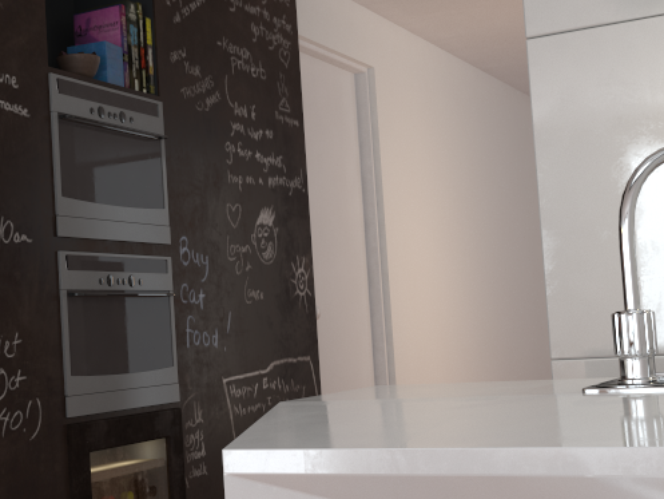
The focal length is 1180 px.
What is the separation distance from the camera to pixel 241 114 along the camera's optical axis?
14.2 ft

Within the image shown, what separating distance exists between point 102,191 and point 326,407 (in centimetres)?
165

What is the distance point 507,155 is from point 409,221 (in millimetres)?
1845

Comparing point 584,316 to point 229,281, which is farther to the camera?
point 229,281

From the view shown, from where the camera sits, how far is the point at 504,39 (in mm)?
6393

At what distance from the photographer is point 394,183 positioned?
568 centimetres

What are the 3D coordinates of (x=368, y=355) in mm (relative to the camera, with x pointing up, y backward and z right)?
(-482, -5437, 161)

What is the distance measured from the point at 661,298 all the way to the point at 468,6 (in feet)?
8.90

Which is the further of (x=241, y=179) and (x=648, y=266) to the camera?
(x=241, y=179)

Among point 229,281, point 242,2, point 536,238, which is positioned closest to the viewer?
point 229,281

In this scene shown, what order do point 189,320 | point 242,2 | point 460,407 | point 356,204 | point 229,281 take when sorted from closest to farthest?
point 460,407 → point 189,320 → point 229,281 → point 242,2 → point 356,204

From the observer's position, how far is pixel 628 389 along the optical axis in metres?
1.91

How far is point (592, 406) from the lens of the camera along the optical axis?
1.78m

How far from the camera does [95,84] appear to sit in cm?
347

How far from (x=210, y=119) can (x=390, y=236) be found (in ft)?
5.49

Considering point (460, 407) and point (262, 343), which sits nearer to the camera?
point (460, 407)

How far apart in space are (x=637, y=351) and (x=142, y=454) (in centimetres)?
196

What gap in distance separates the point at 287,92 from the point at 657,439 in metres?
3.39

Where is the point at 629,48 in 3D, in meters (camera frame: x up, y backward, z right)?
(0.55, -3.34, 0.81)

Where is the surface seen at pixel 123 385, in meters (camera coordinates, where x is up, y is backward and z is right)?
(-0.40, -3.47, -0.62)

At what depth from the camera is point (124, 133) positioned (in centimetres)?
360

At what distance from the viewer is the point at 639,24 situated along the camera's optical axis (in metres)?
3.33

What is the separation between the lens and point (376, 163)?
18.2 feet
